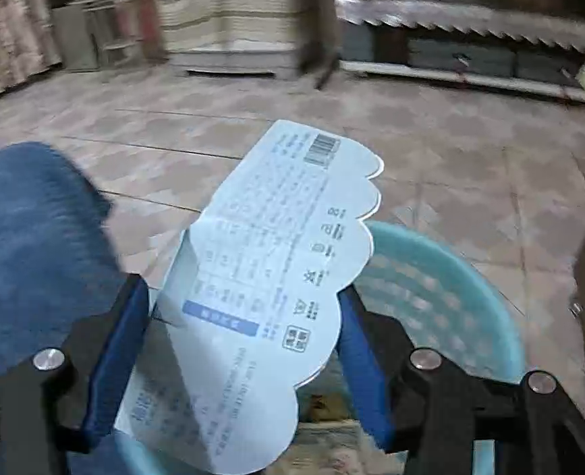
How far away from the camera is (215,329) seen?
0.381ft

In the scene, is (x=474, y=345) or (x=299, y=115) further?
(x=299, y=115)

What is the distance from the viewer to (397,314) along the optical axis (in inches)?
13.86

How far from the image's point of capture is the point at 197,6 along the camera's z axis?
178.2cm

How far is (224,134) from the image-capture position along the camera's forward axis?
154.0 centimetres

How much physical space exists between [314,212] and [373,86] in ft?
6.109

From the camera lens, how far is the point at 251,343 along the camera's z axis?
4.48 inches

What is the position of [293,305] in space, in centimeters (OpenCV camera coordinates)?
(0.0, 1.9, 11.6)

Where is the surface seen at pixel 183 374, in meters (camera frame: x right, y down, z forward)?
(-0.030, 0.040, 0.113)

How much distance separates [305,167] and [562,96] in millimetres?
2004

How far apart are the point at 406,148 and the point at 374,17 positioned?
2.412ft

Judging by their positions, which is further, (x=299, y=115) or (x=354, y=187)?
(x=299, y=115)

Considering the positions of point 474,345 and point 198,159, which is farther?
point 198,159

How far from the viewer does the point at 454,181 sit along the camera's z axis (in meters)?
1.219

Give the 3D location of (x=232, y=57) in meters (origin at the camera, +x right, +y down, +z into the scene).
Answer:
(-0.289, -0.899, 1.926)

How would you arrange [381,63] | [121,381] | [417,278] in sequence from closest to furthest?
1. [121,381]
2. [417,278]
3. [381,63]

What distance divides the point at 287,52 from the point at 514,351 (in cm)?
189.1

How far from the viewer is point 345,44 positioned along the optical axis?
1.826 meters

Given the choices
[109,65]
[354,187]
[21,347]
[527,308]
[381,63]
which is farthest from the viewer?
[109,65]

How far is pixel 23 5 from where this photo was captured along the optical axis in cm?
209.1

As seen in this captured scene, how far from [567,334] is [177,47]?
83.68 inches

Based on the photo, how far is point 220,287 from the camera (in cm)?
12.1

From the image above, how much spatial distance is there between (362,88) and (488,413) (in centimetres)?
191.3
